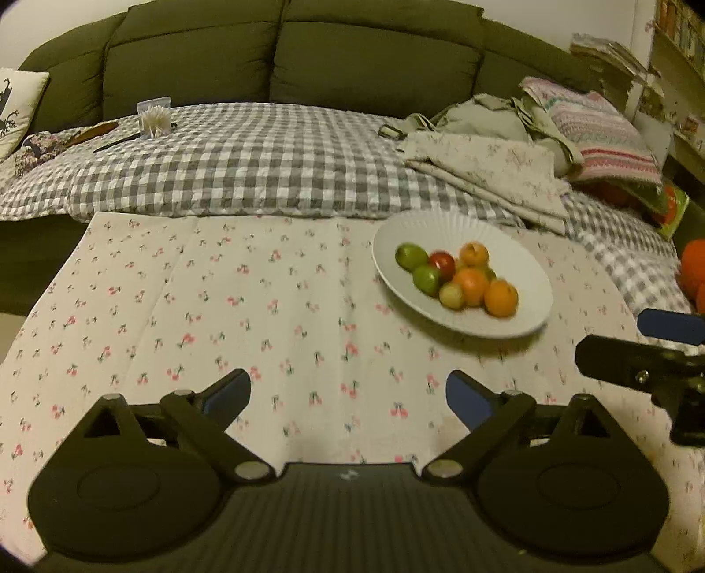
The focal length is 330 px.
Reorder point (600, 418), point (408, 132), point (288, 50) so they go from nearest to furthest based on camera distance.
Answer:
1. point (600, 418)
2. point (408, 132)
3. point (288, 50)

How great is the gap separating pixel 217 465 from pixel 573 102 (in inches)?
35.51

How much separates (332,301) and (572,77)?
3.793 feet

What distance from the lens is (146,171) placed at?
0.399 m

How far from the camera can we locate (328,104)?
30.73 inches

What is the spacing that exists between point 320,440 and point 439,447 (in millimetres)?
93

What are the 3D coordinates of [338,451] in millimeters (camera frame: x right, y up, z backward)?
(-7, -112, -222)

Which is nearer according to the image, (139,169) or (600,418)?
(600,418)

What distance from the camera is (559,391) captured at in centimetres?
27.2

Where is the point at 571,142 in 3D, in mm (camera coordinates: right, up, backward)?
(478, 331, -524)

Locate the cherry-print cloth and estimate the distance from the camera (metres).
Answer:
(247, 308), 0.315 metres

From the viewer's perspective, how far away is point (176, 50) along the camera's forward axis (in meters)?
0.659

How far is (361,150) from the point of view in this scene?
503 mm

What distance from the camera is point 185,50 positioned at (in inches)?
26.15

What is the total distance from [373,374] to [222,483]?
0.743ft

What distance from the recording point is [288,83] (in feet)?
2.499

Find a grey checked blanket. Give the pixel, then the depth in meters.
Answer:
(265, 171), 0.427 meters

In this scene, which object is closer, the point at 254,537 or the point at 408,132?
the point at 254,537

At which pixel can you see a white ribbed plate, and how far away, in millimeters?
(525,281), 353 millimeters

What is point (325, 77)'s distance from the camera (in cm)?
74.7
